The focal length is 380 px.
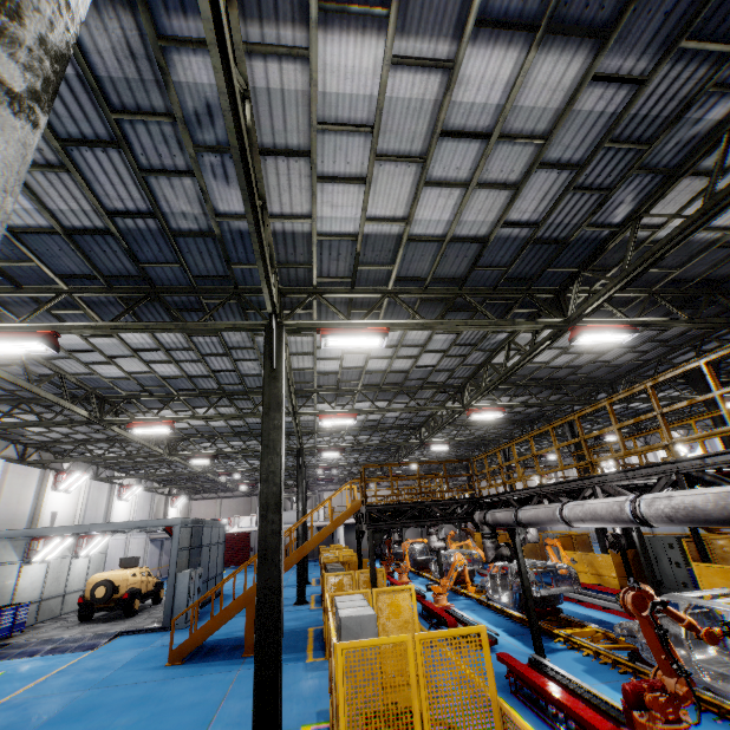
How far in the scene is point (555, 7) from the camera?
4531 mm

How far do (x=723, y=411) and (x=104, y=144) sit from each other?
9.79 m

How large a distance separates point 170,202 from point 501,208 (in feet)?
20.6

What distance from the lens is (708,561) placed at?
1345 cm

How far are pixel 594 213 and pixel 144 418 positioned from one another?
641 inches

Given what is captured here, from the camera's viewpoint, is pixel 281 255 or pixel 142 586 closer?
pixel 281 255

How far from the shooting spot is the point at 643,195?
7.52 meters

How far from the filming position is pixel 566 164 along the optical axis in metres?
6.66

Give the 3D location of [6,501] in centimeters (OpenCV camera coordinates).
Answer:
(-1875, 713, 1962)

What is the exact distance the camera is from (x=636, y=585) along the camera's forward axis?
19.7 ft

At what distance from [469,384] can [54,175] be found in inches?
579

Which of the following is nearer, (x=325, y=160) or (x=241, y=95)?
(x=241, y=95)

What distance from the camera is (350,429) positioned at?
77.6 ft

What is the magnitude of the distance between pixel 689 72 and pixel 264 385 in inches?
341

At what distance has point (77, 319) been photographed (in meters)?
10.0

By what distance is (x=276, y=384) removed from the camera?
8198mm

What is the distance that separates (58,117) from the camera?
17.4 feet

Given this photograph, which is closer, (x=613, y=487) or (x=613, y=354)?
(x=613, y=487)

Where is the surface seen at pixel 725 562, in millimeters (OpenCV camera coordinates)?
(13035, 7150, 13756)

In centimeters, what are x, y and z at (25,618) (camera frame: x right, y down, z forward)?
(-1541, 1149, 1704)

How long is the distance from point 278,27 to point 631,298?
11.4 m

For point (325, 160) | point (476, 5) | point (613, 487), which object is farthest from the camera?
point (613, 487)

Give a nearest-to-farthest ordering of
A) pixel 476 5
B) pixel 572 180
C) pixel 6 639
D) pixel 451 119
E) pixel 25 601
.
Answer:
pixel 476 5
pixel 451 119
pixel 572 180
pixel 6 639
pixel 25 601
